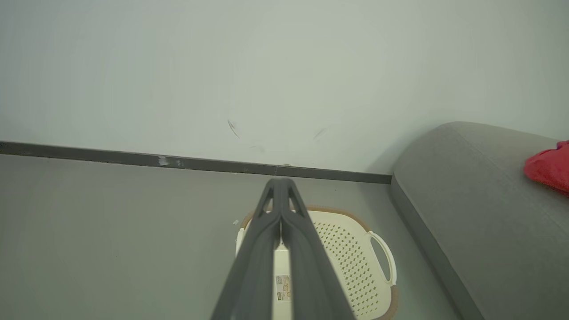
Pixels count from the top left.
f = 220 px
Distance of the seat at pixel (x=466, y=186) from the lens? Report lengths in millimeters.
=> 477
Tell me how far it is between pixel (x=428, y=62) and the seat at pixel (x=466, y=186). Report lengths in millimeters.
=> 304
Pixel (x=52, y=296) is how far from the camera? Report lengths in millimeters.
=> 341
Camera distance of the basket at pixel (x=351, y=249)? Report lengths in millimeters.
=> 485
What's the depth to pixel (x=395, y=26)? Report lengths in millimeters.
=> 446
What's the camera's distance to pixel (x=475, y=135)? Report lengths in millimeters.
=> 517
